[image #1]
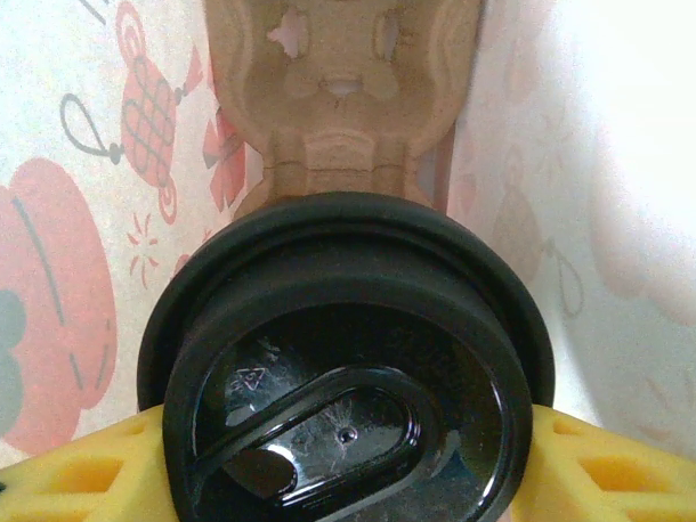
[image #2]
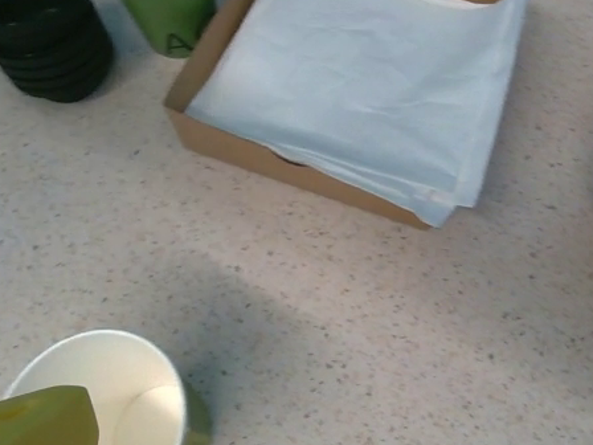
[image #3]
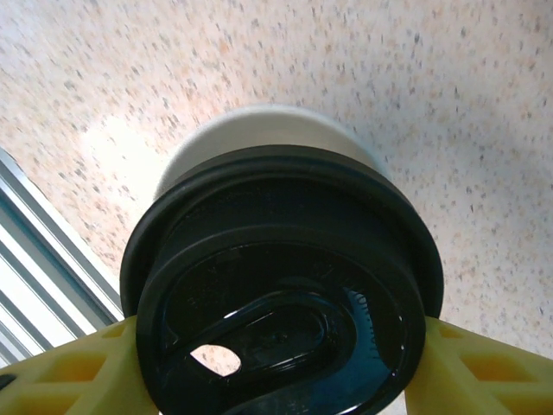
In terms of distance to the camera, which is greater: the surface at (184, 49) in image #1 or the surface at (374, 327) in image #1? The surface at (184, 49) in image #1.
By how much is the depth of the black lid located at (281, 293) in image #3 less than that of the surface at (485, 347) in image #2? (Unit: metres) 0.271 m.
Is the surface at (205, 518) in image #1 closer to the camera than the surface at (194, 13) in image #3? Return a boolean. True
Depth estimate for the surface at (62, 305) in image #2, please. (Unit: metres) Around 0.386 m.
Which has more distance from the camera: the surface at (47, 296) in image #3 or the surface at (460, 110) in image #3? The surface at (47, 296) in image #3.
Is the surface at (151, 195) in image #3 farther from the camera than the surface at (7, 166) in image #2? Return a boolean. False
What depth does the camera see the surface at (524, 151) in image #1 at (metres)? Around 0.138 m.
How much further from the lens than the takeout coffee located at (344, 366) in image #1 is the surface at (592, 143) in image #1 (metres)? Around 0.025 m.
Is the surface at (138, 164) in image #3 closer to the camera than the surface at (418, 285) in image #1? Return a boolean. False
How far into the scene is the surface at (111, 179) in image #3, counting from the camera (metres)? Around 0.231 m.
